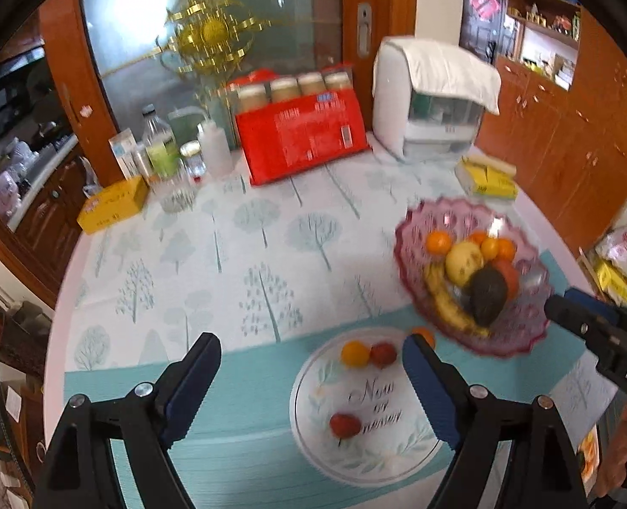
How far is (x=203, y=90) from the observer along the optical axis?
506 millimetres

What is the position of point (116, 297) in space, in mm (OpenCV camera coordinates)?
(-348, 71, 362)

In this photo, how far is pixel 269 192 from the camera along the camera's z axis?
51.0 centimetres

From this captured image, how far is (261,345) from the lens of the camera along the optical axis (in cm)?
31.9

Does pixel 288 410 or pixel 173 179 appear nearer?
pixel 288 410

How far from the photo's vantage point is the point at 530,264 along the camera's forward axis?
0.324 meters

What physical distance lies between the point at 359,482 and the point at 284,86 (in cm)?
64.0

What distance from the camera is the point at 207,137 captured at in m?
0.483

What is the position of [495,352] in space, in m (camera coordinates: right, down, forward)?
(0.209, 0.108, 0.230)

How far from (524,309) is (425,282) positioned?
0.180 m

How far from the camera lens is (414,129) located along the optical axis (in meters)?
0.486

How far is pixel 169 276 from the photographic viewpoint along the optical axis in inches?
15.27

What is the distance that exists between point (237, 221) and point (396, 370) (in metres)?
0.359

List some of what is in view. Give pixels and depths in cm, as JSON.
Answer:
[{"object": "white plate", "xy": [395, 455], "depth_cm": 22.6}, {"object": "small orange fruit", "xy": [355, 354], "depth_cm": 28.5}]

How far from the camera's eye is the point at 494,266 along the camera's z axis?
31.7 cm

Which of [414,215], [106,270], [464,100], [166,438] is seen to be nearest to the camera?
[166,438]

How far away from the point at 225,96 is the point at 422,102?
39.5cm

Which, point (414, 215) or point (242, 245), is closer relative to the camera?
point (414, 215)
